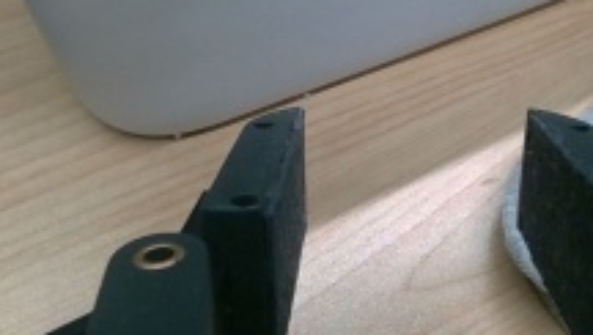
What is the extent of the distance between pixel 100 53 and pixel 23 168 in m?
0.05

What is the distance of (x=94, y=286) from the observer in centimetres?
15.1

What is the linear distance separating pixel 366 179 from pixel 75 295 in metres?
0.08

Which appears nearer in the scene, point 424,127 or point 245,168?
point 245,168

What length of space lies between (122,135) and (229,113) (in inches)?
1.26

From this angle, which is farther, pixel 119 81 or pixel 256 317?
pixel 119 81

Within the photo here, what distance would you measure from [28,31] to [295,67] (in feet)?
0.32

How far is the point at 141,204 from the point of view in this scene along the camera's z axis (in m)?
0.17

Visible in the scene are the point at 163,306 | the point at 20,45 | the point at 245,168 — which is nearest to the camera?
the point at 163,306

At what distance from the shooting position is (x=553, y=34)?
0.21 meters

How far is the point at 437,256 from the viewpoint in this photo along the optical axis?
15.4cm

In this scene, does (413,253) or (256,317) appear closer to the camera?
(256,317)

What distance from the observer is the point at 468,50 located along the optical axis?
8.08 inches

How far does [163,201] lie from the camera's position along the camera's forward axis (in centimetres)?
16.6

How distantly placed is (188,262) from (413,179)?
0.11 meters

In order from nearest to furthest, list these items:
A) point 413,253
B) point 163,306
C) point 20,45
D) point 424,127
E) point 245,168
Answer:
point 163,306
point 245,168
point 413,253
point 424,127
point 20,45

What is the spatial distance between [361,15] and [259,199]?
0.11 m

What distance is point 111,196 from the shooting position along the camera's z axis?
16.7 centimetres

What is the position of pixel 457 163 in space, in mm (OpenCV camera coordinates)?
(48, -1, 174)

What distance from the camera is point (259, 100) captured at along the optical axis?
180 mm

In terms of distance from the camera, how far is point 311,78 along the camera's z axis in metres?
0.18

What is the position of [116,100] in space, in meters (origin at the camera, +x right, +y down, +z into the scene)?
(-0.047, -0.018, 0.163)

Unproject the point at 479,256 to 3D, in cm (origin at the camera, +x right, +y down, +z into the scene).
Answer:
(4.8, 2.3, 15.4)
